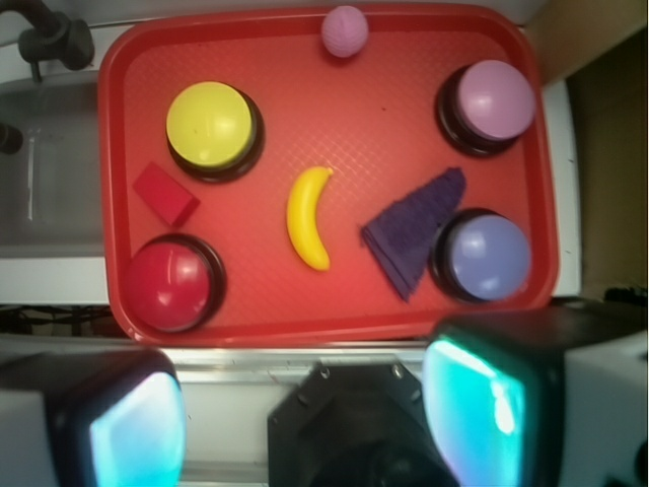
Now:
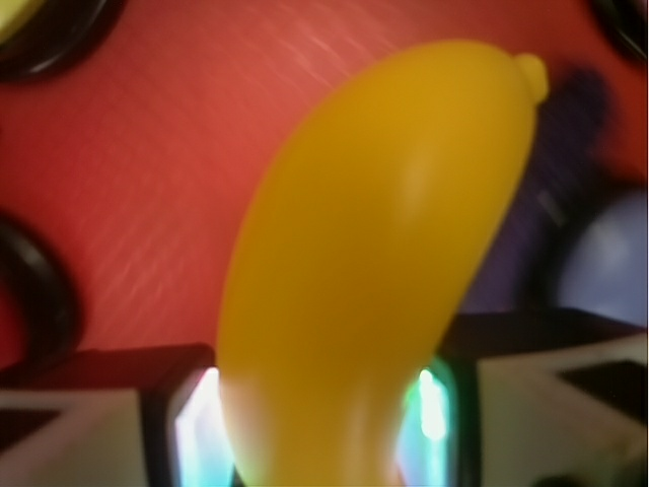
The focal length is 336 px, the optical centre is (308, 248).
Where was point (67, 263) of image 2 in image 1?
[227, 264]
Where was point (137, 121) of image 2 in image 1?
[265, 205]
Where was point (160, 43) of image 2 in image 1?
[275, 177]
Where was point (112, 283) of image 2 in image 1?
[246, 273]
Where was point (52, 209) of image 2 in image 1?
[224, 240]
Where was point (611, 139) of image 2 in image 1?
[460, 201]
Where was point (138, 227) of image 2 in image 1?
[261, 247]
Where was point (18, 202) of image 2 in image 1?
[209, 237]
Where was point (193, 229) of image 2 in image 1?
[284, 248]
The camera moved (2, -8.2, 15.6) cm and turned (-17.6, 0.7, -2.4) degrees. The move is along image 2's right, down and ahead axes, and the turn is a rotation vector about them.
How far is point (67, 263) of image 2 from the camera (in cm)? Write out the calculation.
In image 1: (227, 264)
Lens distortion: too large to triangulate
Depth ~ 12.1 cm
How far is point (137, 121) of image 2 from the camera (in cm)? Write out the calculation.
In image 1: (265, 205)
Lens distortion: small
Corrected for the turn = (265, 205) rotated by (17.6, -0.7, 2.4) degrees = (261, 90)
Shift in x = 261 - 137 = 124 px
Pixels from centre = 261 - 308 = -47 px
Depth = (focal length * move right - pixels from centre * move ahead) / shift = (336 * 2 - (-47) * 15.6) / 124 = (672 - (-733.2)) / 124 = 1405.2 / 124 = 11.3 cm
